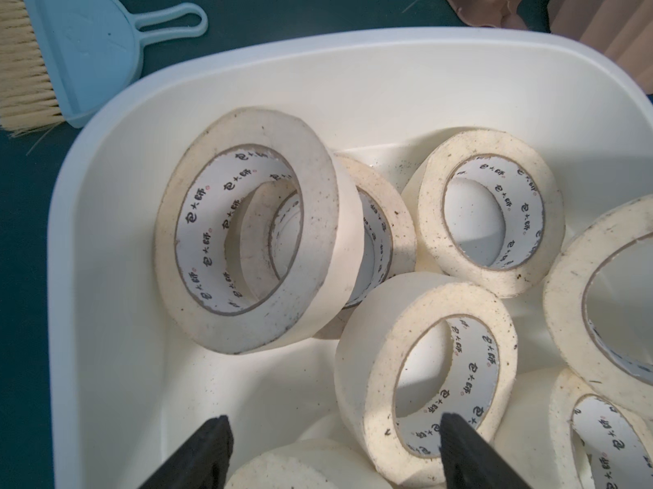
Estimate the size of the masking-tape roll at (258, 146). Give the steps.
Physical size: about 10.6 cm
Opposite edges: (258, 109), (258, 349)
Size in the image = 349 - 109 = 240 px
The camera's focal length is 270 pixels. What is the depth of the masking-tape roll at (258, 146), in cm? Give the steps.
Distance = focal length * physical size / size in the image = 270 * 10.6 / 240 = 11.9 cm
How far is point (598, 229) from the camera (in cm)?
15.3
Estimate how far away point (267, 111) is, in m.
0.132
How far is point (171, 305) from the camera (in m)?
0.141
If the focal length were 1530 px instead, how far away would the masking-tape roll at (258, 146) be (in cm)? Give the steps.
Distance = focal length * physical size / size in the image = 1530 * 10.6 / 240 = 67.6 cm
